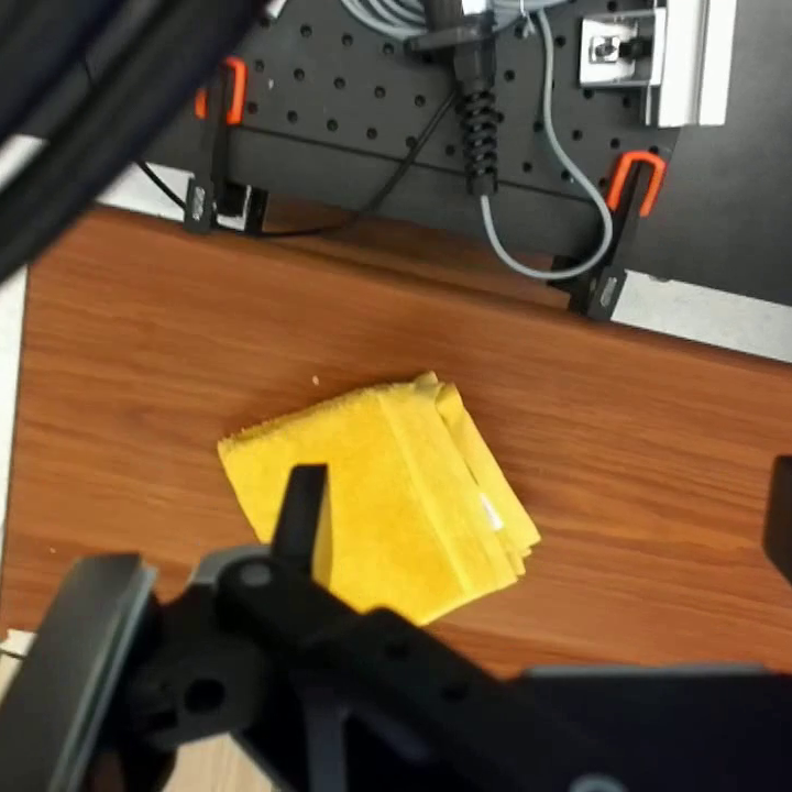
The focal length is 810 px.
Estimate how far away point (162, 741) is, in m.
0.11
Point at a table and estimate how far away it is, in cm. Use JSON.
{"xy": [642, 441], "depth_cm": 55.2}
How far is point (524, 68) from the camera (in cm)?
49.4
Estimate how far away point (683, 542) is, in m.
0.58
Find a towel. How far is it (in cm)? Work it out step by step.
Pixel: (389, 495)
Endpoints: (333, 398), (435, 620)
Size in the image = √((435 − 333)² + (620 − 398)²) = 244 px
Real size ≈ 17.1 cm
Depth = focal length × real size / size in the image = 810 × 17.1 / 244 = 56.8 cm
